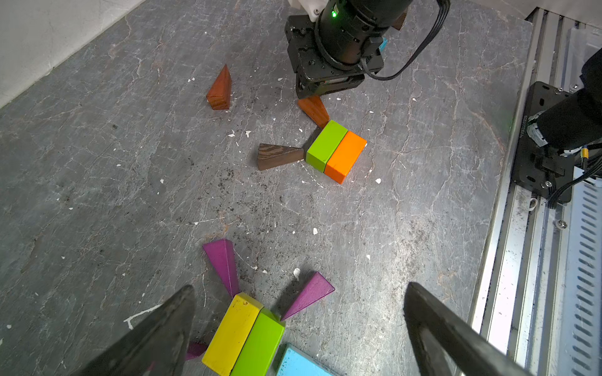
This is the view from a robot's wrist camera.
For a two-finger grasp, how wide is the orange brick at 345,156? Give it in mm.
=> 30
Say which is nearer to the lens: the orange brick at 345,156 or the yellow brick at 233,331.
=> yellow brick
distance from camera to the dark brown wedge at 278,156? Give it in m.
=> 0.275
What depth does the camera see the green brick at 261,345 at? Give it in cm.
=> 20.1
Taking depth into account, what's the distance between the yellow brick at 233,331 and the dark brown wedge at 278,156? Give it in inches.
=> 7.3
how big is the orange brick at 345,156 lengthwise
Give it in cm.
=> 6.5
